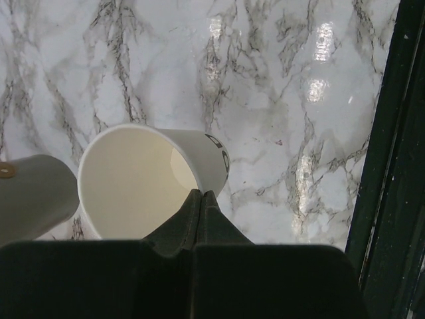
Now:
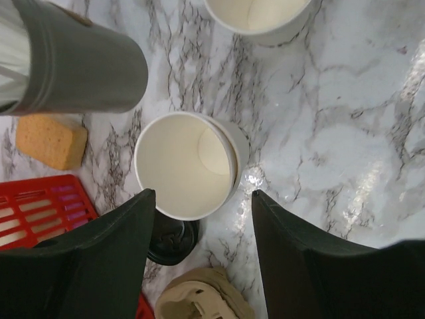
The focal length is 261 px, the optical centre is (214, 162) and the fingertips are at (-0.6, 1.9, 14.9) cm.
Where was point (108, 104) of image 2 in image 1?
[48, 227]
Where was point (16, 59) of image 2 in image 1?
out of view
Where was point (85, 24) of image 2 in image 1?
[8, 177]
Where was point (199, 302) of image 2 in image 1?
out of view
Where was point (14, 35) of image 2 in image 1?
out of view
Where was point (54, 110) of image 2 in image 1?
out of view
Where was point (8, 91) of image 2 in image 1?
out of view
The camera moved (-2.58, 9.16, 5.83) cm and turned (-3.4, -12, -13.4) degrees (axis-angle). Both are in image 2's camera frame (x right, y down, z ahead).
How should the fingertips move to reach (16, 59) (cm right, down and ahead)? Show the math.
In image 1: out of view, so can't triangulate
Depth by eye ≈ 19.6 cm
Right of the camera ≈ -15.1 cm
Down from the camera ≈ -7.9 cm
Offset = (right, down, depth) − fingertips = (-15.1, -7.9, 19.6) − (-0.6, 1.9, 14.9) = (-14.5, -9.8, 4.7) cm
If I closed now, would that point be between the fingertips? no
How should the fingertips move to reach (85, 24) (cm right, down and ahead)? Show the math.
In image 1: (8, 177)
Lens distortion: small
Without the rotation = (8, 177) rotated by (3.4, 12, 13.4) degrees = (88, 124)
Parallax in y = 124 − 24 = 100 px
Pixels from centre = 124 − 162 = -38 px
Depth = (focal length × move down − pixels from centre × move ahead) ÷ parallax = (261 × 9.16 − (-38) × 5.83) ÷ 100 = (2390.76 − (-221.54)) ÷ 100 = 2612.3 ÷ 100 = 26.1 cm
Right of the camera ≈ -13.1 cm
Down from the camera ≈ -14.0 cm
Offset = (right, down, depth) − fingertips = (-13.1, -14.0, 26.1) − (-0.6, 1.9, 14.9) = (-12.5, -15.9, 11.2) cm
If I closed now, would that point be between the fingertips? no
